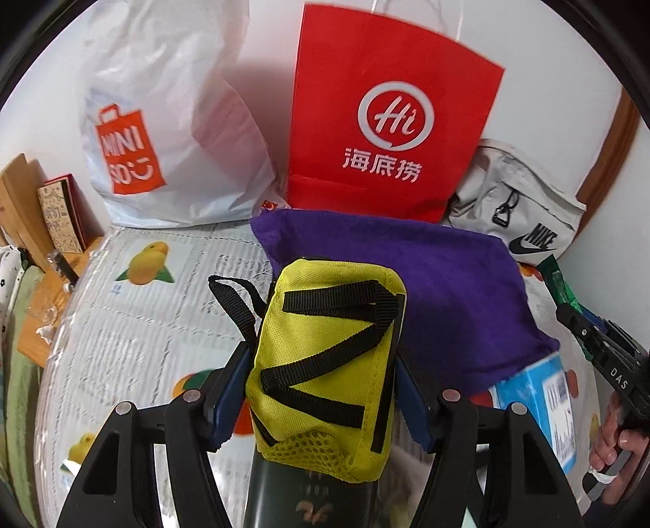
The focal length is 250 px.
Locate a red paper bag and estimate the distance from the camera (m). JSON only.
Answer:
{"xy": [390, 122], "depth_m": 0.225}

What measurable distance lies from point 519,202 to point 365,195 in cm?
25.1

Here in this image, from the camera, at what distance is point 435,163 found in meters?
0.26

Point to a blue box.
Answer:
(540, 394)

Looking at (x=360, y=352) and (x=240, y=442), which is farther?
(x=240, y=442)

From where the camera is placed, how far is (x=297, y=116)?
0.23m

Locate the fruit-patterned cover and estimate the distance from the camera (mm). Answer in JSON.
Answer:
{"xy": [142, 325], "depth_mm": 205}

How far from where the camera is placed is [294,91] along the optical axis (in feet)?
0.68

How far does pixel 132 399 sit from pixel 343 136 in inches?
13.67

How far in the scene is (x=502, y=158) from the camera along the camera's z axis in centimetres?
25.6

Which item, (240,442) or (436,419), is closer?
(436,419)

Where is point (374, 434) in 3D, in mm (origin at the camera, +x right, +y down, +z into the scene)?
(21, 60, 84)

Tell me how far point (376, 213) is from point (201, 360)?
278 mm

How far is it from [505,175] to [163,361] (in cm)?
48.7

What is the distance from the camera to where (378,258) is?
297 mm

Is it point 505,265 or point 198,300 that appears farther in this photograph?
point 505,265

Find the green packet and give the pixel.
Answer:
(559, 280)

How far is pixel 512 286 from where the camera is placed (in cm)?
27.8

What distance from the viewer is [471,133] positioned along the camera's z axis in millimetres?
219

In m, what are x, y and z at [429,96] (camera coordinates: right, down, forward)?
(0.116, -0.198, 0.193)

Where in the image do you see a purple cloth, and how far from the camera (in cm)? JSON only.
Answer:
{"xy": [455, 284], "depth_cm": 29.3}

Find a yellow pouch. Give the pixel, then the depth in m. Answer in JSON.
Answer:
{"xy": [337, 284], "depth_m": 0.114}

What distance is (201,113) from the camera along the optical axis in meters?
0.16
